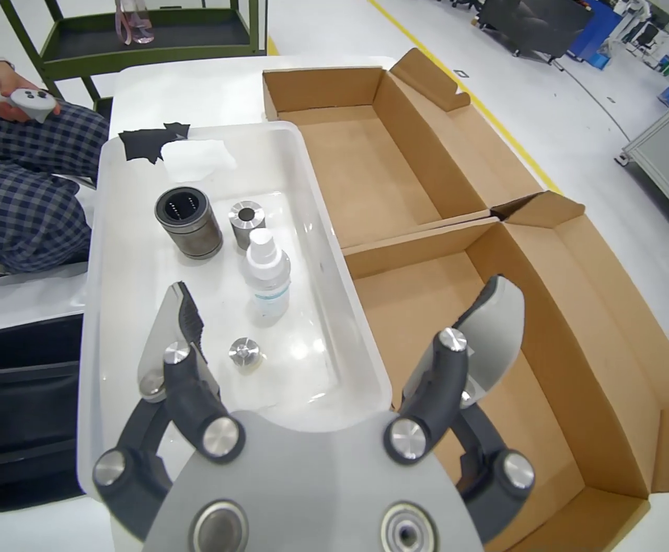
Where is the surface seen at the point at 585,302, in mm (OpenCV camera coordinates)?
(350, 47, 304)

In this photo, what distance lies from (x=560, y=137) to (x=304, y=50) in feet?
7.079

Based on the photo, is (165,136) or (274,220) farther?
(274,220)

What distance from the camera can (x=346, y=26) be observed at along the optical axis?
2113 millimetres

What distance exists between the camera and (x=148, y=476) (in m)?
0.065

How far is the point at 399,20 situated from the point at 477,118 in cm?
298.3

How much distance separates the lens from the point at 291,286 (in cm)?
29.8

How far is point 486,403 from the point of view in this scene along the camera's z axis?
26.5cm

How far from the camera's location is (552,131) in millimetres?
1890

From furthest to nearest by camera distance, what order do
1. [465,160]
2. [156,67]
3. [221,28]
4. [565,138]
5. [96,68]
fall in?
1. [565,138]
2. [221,28]
3. [96,68]
4. [156,67]
5. [465,160]

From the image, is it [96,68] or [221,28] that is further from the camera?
[221,28]

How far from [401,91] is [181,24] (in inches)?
41.21

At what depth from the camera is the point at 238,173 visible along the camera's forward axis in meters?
0.312

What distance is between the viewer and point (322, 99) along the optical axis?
1.414 ft

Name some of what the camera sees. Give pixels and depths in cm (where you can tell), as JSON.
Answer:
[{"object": "small silver plug", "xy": [244, 352], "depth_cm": 21.7}, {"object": "dark bearing", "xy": [189, 222], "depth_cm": 24.2}, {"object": "clear tub", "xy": [296, 174]}, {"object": "grey bushing", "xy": [247, 222], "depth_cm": 27.0}, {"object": "white spray bottle", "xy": [266, 277], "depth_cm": 19.2}]

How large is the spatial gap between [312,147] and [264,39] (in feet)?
5.918

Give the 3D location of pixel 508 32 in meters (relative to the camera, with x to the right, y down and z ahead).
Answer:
(2.149, -2.699, 2.551)

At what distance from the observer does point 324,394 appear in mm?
255
